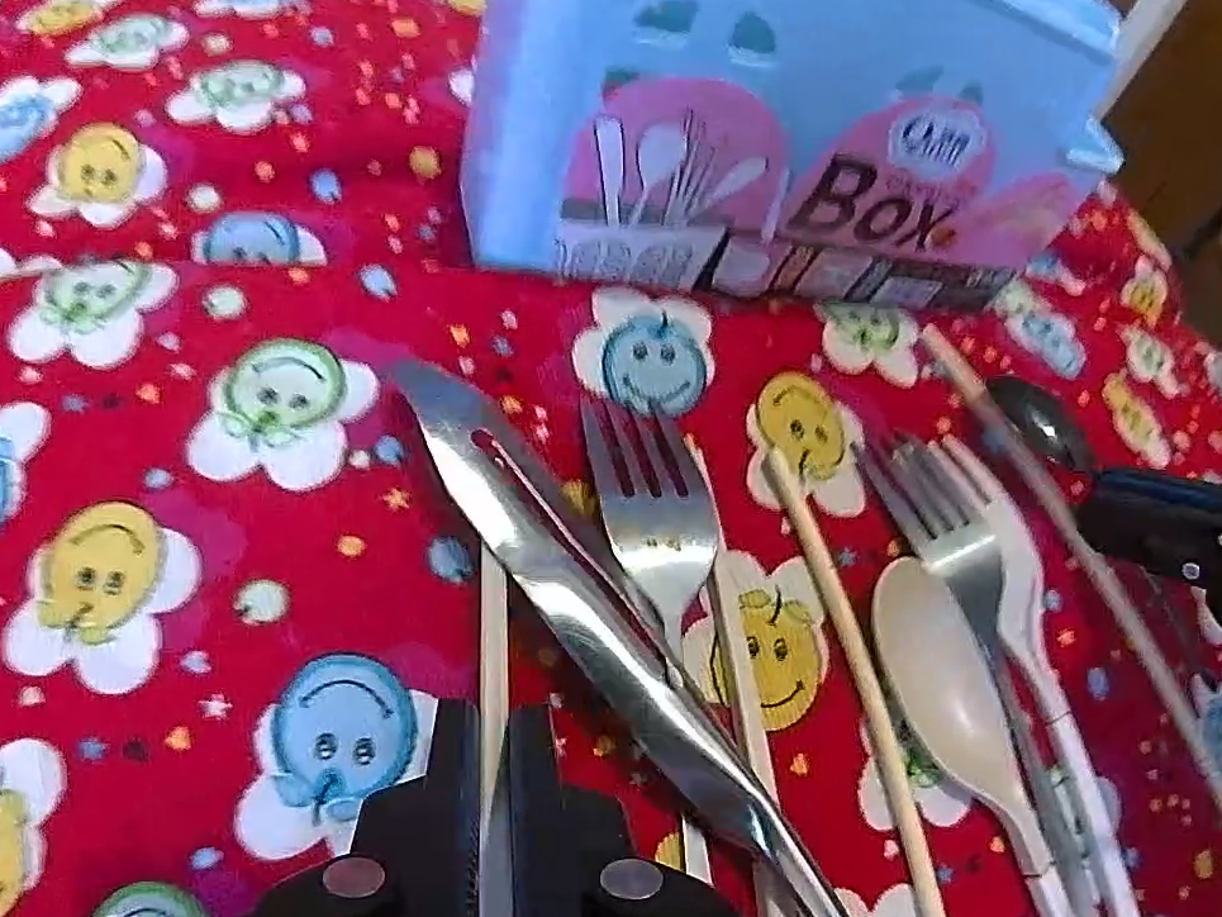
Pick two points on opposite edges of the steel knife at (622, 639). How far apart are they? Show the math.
Actual span ≈ 1.5 cm
Edge pixels: (581, 670), (648, 621)
Span in the image = sqrt((648 - 581)^2 + (670 - 621)^2) = 83 px
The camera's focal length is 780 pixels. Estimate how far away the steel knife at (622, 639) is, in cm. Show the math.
Depth = focal length * actual span / span in the image = 780 * 1.5 / 83 = 14.1 cm
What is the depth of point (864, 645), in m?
0.15
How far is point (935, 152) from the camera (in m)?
0.15
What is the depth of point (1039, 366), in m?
0.21
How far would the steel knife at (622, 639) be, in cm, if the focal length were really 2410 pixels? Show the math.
Depth = focal length * actual span / span in the image = 2410 * 1.5 / 83 = 43.6 cm
